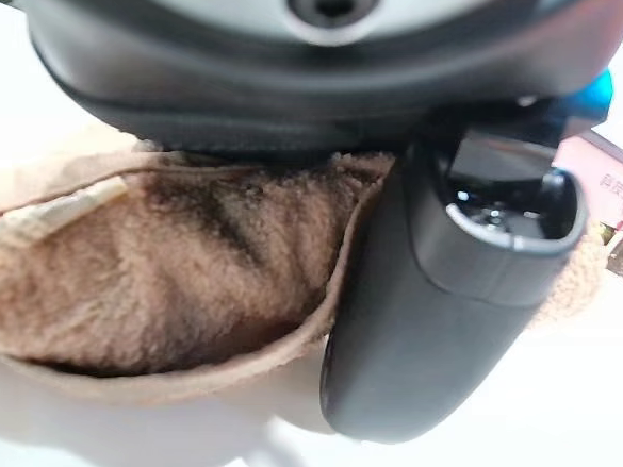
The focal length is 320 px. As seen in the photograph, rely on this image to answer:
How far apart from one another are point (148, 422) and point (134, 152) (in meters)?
0.069

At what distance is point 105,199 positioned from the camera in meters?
0.069

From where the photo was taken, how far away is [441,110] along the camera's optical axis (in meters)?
0.055

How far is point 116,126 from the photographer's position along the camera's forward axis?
2.60 inches

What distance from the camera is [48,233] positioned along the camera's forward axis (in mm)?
66

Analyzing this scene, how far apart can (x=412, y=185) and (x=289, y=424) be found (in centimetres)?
8.0

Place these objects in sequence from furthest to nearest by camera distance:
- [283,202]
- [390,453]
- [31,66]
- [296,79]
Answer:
1. [31,66]
2. [390,453]
3. [283,202]
4. [296,79]

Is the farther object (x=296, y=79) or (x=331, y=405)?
(x=331, y=405)

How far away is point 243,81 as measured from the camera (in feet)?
0.163

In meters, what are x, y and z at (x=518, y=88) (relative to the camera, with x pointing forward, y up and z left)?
(0.050, 0.022, -0.032)

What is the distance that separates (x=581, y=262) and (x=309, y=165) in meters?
0.081

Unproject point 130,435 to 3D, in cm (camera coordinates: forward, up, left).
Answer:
(8.1, -5.2, 4.6)

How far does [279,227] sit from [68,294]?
0.147ft

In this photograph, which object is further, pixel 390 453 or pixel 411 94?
pixel 390 453

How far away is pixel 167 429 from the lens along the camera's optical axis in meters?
0.084

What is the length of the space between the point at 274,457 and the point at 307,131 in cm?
8.6

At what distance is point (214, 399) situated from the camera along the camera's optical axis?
0.091 m

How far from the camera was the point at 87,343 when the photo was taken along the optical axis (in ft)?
0.218

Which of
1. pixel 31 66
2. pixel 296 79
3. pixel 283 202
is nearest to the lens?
pixel 296 79

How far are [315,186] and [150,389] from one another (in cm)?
5.8

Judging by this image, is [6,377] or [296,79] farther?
[6,377]

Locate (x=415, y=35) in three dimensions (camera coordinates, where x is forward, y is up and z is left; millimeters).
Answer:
(45, 27, -14)

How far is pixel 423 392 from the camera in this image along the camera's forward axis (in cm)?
6.6
